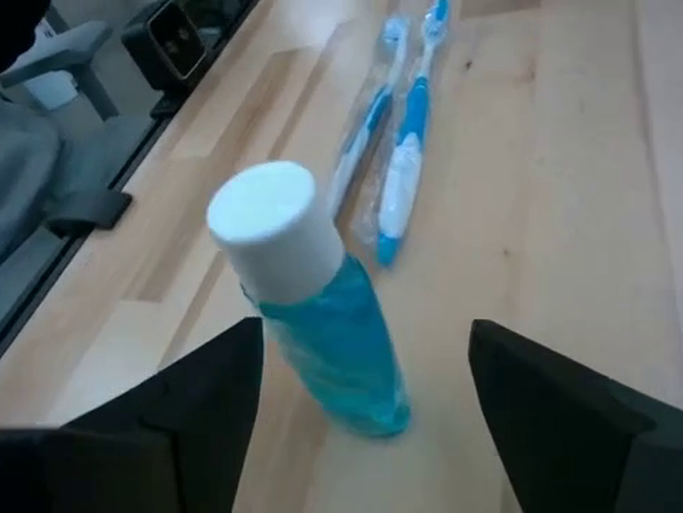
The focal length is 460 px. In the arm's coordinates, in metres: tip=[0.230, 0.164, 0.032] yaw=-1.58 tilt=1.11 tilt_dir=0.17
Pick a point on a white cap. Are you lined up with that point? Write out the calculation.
White cap: at (281, 240)
Spot straight below the gripper: (368, 337)
Offset right in the image ≈ -0.005 m
Offset up in the image ≈ -0.004 m
Image right, in the arm's axes = (cos(yaw), sin(yaw)) = (cos(-1.58), sin(-1.58)) = (-0.009, -1.000)
Image up, in the arm's axes = (-sin(yaw), cos(yaw)) = (1.000, -0.009)
Move = offset right × image right + offset up × image up = -0.005 × (-0.009, -1.000) + (-0.004) × (1.000, -0.009) = (-0.004, 0.005) m
Target = tip + move = (0.230, 0.164) + (-0.004, 0.005) = (0.226, 0.169) m
Length of the move = √((-0.004)² + 0.005²) = 0.006 m
Lined up (within 0.02 m)? 0.006 < 0.02, so yes
